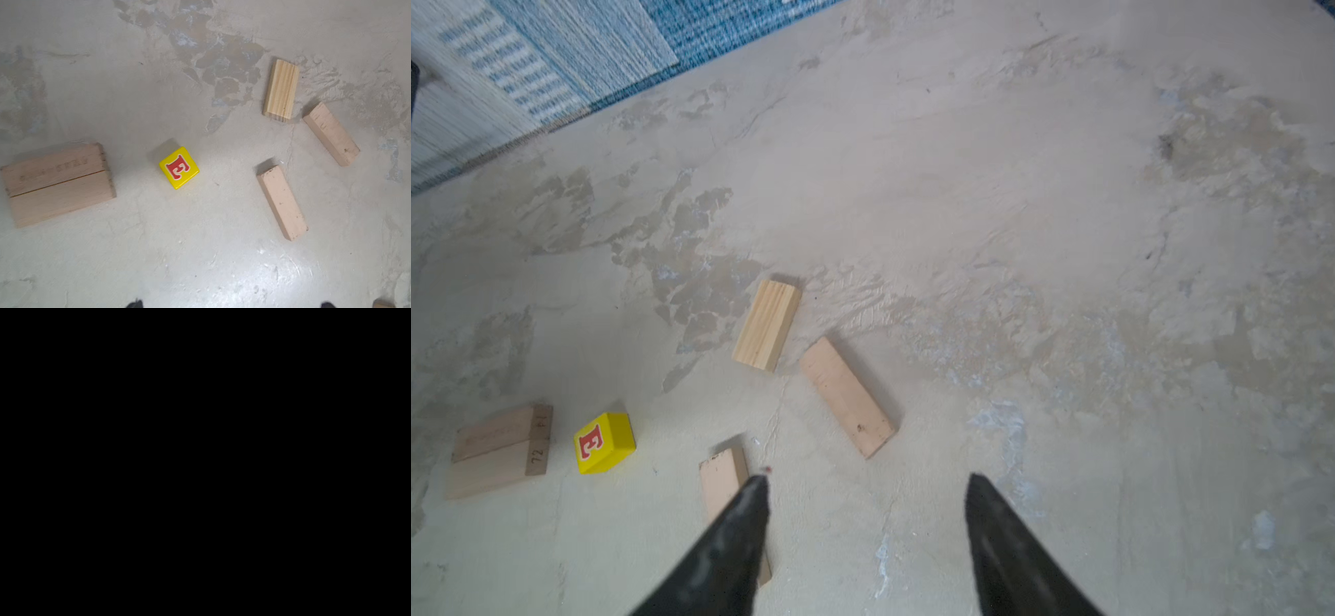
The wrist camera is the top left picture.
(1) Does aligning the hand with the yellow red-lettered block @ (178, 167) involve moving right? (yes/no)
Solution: No
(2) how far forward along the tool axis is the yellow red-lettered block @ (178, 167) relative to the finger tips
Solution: Still 12.8 cm.
